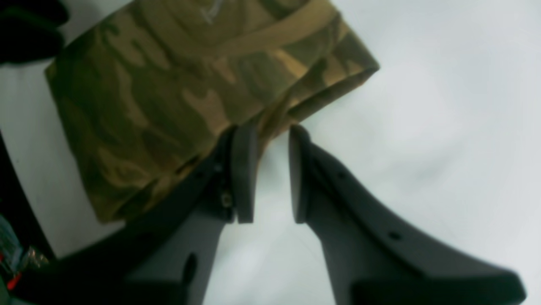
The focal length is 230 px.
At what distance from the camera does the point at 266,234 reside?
19.0 cm

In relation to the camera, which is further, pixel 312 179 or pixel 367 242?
pixel 312 179

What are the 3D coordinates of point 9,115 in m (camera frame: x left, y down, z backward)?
(0.277, -0.039, -0.239)

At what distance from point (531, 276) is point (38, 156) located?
0.43 metres

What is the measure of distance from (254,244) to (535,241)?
0.672 feet

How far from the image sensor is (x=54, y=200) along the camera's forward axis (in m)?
0.22

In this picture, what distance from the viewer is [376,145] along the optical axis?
189 millimetres

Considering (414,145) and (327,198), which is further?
(414,145)

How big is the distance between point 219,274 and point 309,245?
78 millimetres

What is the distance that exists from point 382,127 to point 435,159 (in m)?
0.05

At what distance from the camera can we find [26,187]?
223 mm

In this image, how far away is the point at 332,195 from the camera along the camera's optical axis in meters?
0.07

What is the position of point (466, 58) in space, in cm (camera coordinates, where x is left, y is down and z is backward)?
(-16.3, -7.9, -19.1)

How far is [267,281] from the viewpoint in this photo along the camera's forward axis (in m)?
0.18

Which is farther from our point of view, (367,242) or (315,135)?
(315,135)

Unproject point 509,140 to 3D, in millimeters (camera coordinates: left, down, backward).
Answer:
(-184, -10, -176)

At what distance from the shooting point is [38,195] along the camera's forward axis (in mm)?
219

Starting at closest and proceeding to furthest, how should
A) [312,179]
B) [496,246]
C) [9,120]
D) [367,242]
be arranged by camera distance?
[367,242], [312,179], [496,246], [9,120]

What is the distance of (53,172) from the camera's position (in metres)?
0.22

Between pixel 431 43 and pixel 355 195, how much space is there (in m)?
0.20

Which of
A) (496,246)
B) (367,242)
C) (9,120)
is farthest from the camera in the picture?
(9,120)

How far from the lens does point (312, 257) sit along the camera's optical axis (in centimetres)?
18.4

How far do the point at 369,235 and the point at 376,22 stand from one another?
213 millimetres
